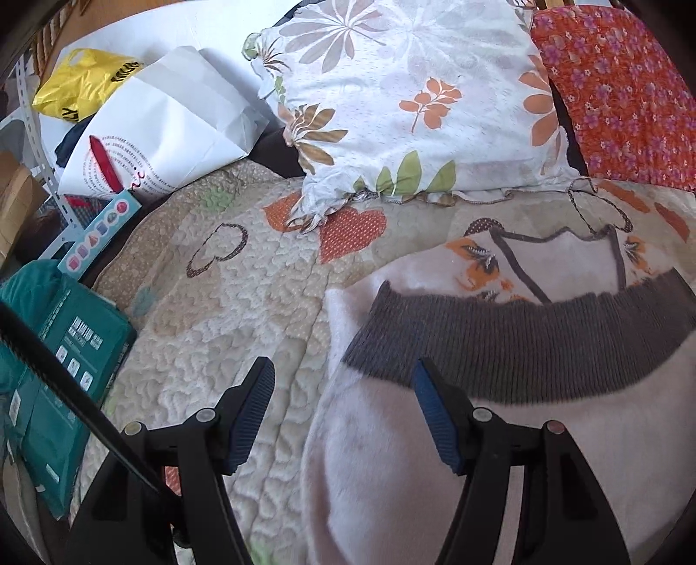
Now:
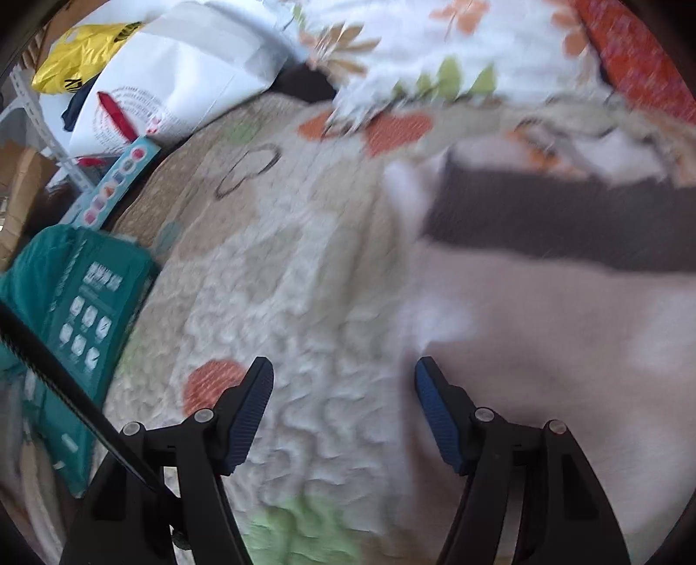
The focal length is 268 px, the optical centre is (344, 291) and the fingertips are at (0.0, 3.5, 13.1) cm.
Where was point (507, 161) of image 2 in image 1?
[443, 282]
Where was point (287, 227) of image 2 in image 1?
[244, 326]
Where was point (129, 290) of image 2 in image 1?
[109, 352]
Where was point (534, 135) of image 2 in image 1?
[478, 244]
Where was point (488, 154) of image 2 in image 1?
[426, 274]
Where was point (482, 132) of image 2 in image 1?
[430, 238]
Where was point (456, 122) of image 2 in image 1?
[408, 224]
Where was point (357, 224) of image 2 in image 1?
[301, 337]
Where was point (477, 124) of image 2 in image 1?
[427, 228]
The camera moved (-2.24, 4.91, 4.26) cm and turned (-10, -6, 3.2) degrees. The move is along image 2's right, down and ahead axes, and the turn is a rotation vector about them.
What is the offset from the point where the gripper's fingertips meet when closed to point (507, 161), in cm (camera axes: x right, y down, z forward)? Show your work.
Match in image 1: (443, 282)
Lens distortion: too large to triangulate
Depth: about 15.4 cm
Right of the camera: about 12.1 cm
Down from the camera: about -9.7 cm
Offset = (right, down, depth) - fingertips = (12.1, -9.7, 15.4) - (0.0, 3.5, 13.1) = (12.1, -13.2, 2.3) cm
Would the fingertips close on that exact spot? no
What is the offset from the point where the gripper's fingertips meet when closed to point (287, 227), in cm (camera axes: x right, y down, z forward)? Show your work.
Match in image 1: (244, 326)
Lens distortion: too large to triangulate
Depth: about 21.8 cm
Right of the camera: about -4.8 cm
Down from the camera: about -5.4 cm
Offset = (right, down, depth) - fingertips = (-4.8, -5.4, 21.8) - (0.0, 3.5, 13.1) = (-4.8, -8.9, 8.7) cm
Would the fingertips close on that exact spot? no
